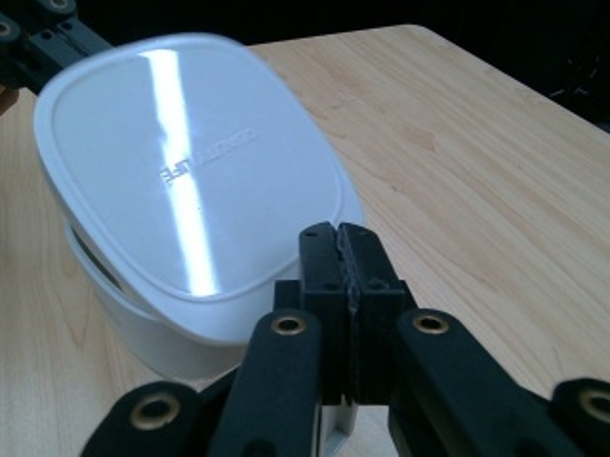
**how far away is the surface at (384,233) from the camera in this shot
[mm] Answer in JSON.**
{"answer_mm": 287}

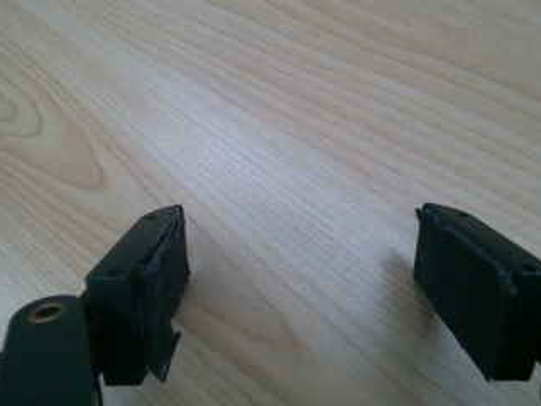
**how far away is the surface at (306,27) from the camera in this shot
[mm] Answer in JSON.**
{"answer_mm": 167}

